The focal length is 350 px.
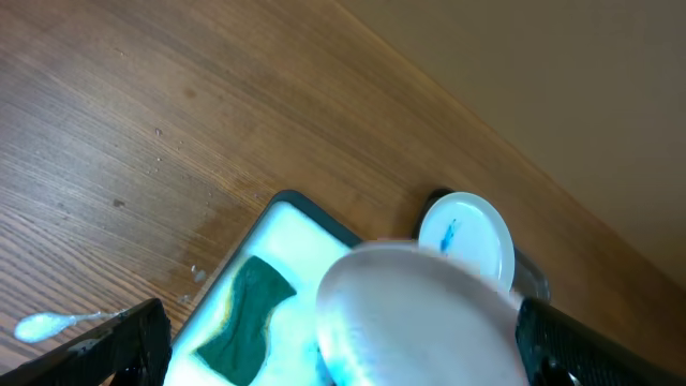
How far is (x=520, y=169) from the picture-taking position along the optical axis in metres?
0.68

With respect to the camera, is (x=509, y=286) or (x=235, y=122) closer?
(x=235, y=122)

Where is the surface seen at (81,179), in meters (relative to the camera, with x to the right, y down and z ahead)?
(-0.265, -0.014, 0.348)

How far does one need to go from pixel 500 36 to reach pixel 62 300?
628 mm

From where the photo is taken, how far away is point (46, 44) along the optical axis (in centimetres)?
36.8

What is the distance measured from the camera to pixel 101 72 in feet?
1.26

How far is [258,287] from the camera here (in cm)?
38.7

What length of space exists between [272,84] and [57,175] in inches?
10.52

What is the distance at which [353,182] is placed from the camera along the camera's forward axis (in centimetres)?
49.2

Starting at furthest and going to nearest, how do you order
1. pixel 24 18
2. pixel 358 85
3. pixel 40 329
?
pixel 358 85, pixel 24 18, pixel 40 329

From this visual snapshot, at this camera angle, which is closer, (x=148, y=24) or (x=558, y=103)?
(x=148, y=24)

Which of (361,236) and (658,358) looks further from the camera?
(658,358)

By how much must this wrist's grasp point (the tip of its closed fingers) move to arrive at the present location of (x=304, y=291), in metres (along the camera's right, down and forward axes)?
(-0.046, 0.081, 0.315)

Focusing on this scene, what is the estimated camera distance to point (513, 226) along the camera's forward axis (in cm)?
62.0

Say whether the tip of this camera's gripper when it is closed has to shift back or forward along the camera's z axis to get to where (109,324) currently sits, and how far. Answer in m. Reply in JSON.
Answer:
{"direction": "back", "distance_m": 0.019}

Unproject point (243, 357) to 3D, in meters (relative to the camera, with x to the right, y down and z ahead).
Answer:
(-0.105, 0.171, 0.361)

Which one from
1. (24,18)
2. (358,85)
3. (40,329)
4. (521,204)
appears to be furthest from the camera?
(521,204)

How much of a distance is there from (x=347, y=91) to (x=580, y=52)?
337 mm

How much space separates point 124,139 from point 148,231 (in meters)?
0.10

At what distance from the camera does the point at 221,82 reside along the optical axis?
1.464 ft

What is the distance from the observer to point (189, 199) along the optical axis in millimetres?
388

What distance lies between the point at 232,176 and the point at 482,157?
44.7 cm

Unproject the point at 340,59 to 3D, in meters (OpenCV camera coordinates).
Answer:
(-0.007, -0.211, 0.547)

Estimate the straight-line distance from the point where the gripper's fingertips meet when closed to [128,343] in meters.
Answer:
0.05

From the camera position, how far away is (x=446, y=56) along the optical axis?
0.58 meters

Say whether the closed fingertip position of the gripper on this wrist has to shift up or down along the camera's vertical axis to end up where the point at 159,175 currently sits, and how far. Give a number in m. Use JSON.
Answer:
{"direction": "up", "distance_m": 0.054}

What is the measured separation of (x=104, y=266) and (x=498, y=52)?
59.4cm
